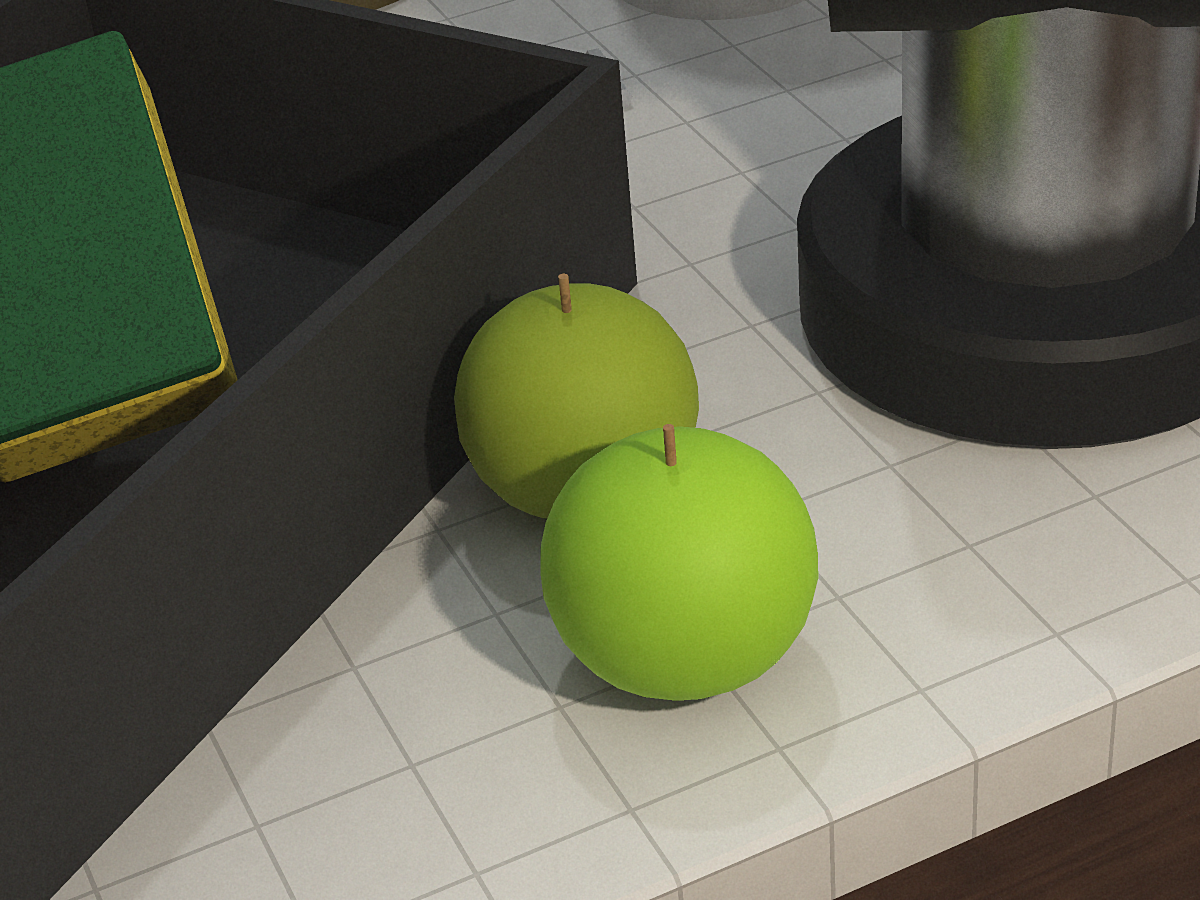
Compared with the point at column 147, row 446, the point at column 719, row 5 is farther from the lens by 6.9 in.
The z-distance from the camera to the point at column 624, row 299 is 22.9 in.
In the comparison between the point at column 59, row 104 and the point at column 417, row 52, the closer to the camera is the point at column 59, row 104.
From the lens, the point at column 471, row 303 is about 23.8 in away.
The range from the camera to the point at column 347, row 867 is 20.1 in.
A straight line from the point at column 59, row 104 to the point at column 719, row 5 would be 12.0 in long.
